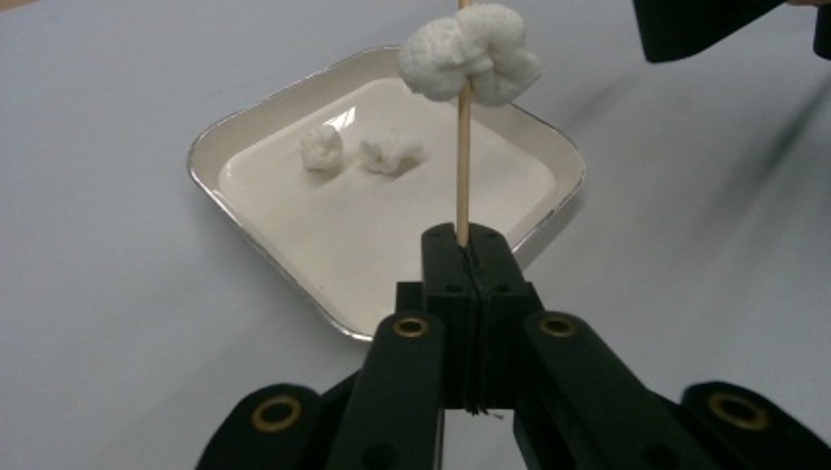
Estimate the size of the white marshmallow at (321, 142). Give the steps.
Physical size ~ 2.0 cm
Edges: (321, 126), (321, 169)
Size in pixels = 169 - 126 = 43 px
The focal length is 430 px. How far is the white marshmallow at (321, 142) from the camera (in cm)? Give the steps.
Distance = focal length * physical size / size in pixels = 430 * 2.0 / 43 = 20.0 cm
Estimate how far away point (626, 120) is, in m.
0.259
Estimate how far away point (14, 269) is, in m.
0.178
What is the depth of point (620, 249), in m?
0.201
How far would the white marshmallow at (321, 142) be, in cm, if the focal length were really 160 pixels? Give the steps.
Distance = focal length * physical size / size in pixels = 160 * 2.0 / 43 = 7.4 cm
